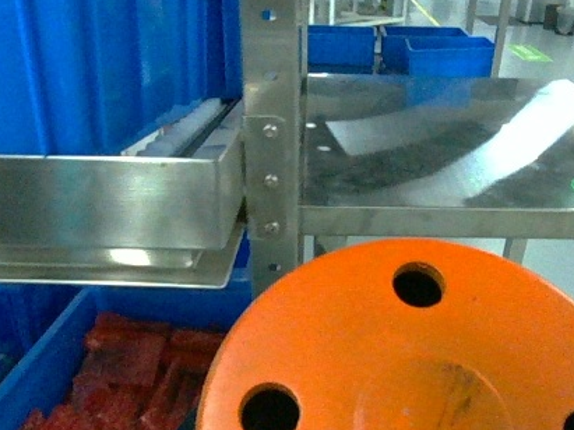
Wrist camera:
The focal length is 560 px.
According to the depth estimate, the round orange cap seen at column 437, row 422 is 7.1 cm from the camera.
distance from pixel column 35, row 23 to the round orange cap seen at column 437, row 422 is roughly 38.6 cm
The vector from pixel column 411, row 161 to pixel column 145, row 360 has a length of 55.2 cm.
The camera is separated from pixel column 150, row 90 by 53.6 cm.
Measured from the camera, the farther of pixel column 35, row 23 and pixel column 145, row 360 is pixel column 145, row 360.
